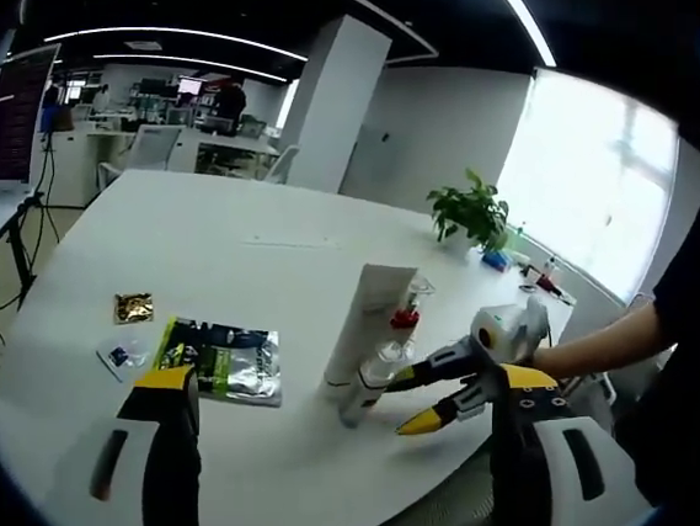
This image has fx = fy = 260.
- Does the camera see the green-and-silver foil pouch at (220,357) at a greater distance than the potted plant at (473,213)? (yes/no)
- no
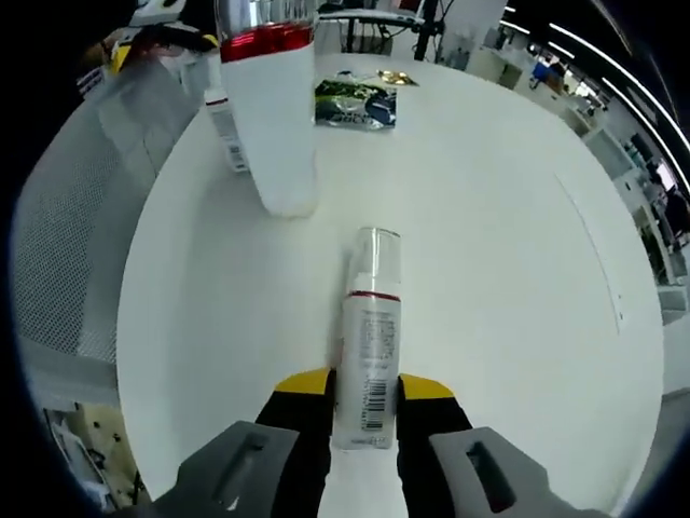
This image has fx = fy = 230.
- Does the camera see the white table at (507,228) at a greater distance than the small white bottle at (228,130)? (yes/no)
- yes
